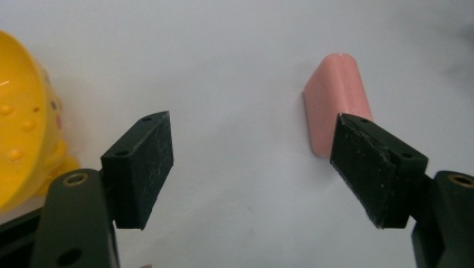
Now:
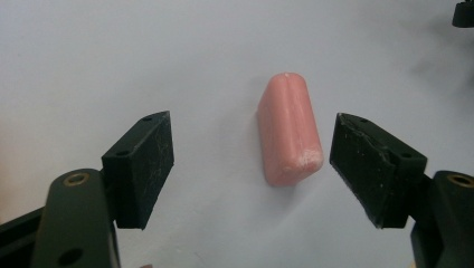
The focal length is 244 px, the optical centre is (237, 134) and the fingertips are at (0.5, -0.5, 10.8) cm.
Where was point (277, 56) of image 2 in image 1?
[320, 46]
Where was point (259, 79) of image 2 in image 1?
[304, 65]
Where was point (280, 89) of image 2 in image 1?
[334, 67]
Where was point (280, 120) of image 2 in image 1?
[334, 92]
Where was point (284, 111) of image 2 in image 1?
[339, 84]
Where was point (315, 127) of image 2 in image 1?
[366, 100]
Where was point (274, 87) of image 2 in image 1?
[328, 65]
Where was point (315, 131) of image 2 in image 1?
[367, 103]
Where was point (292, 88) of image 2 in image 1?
[345, 66]
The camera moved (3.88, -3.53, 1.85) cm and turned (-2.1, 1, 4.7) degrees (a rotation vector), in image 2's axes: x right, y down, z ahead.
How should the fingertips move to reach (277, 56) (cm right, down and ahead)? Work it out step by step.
Same point in image 1: (320, 46)
Lens distortion: small
Corrected for the turn = (320, 46) rotated by (2.1, -1, -4.7) degrees = (309, 30)
Parallax in x = 309 - 277 = 32 px
Pixels from centre = 309 - 237 = 72 px
Depth = (focal length · move right - pixels from centre · move ahead) / parallax = (244 · 3.88 - 72 · 1.85) / 32 = (946.72 - 133.2) / 32 = 813.52 / 32 = 25.4 cm
Right of the camera ≈ 4.3 cm
Down from the camera ≈ -8.2 cm
From the fingertips = (right, down, depth) - fingertips = (4.3, -8.2, 25.4) - (0.5, -0.5, 10.8) = (3.8, -7.7, 14.6) cm
Between the fingers? no
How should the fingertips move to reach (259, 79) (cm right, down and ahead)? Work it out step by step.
Same point in image 1: (304, 65)
Lens distortion: small
Corrected for the turn = (304, 65) rotated by (2.1, -1, -4.7) degrees = (294, 50)
Parallax in x = 294 - 259 = 35 px
Pixels from centre = 294 - 237 = 57 px
Depth = (focal length · move right - pixels from centre · move ahead) / parallax = (244 · 3.88 - 57 · 1.85) / 35 = (946.72 - 105.45) / 35 = 841.27 / 35 = 24.0 cm
Right of the camera = (x - centre x) · depth / focal length = (259 - 237) · 24.0 / 244 = 2.2 cm
Down from the camera = (y - centre y) · depth / focal length = (79 - 134) · 24.0 / 244 = -5.4 cm
From the fingertips = (right, down, depth) - fingertips = (2.2, -5.4, 24.0) - (0.5, -0.5, 10.8) = (1.7, -4.9, 13.2) cm
Between the fingers? no
